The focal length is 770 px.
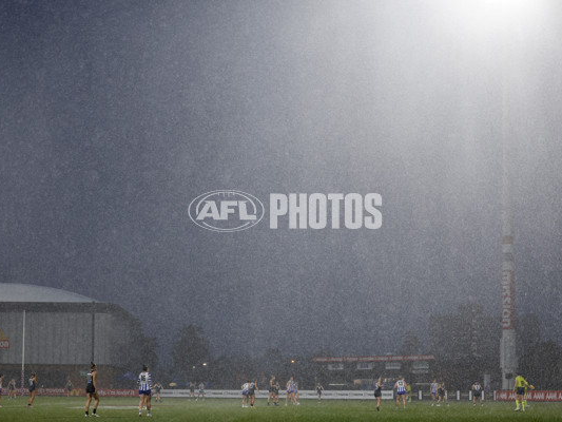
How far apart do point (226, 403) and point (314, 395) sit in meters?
18.8

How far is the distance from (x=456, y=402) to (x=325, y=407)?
21751 mm

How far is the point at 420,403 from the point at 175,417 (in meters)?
33.7

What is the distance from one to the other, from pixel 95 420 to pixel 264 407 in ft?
67.1

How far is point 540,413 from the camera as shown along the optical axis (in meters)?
38.8

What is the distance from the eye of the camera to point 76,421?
97.3 feet

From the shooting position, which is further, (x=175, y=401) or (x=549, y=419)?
(x=175, y=401)

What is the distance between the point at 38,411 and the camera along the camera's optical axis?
38.8 metres

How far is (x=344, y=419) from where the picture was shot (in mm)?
32322

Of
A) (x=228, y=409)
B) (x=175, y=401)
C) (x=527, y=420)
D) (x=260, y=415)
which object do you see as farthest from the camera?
(x=175, y=401)

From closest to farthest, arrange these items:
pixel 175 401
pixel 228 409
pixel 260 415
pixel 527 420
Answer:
1. pixel 527 420
2. pixel 260 415
3. pixel 228 409
4. pixel 175 401

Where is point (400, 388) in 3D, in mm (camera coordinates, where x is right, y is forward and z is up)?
(7494, 48317, -11185)

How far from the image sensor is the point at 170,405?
53.4 meters

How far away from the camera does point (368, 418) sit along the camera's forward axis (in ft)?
109

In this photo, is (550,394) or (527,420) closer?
(527,420)

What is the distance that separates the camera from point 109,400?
67173 mm

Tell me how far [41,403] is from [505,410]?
32579 millimetres

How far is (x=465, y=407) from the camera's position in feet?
162

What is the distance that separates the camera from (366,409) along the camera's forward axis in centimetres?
4574

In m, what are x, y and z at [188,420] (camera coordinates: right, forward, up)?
(-3.72, 30.84, -8.39)

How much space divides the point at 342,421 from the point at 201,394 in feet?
159

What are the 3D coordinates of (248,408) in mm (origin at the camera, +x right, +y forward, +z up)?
(-1982, 46701, -12011)

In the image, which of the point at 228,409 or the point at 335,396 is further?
the point at 335,396
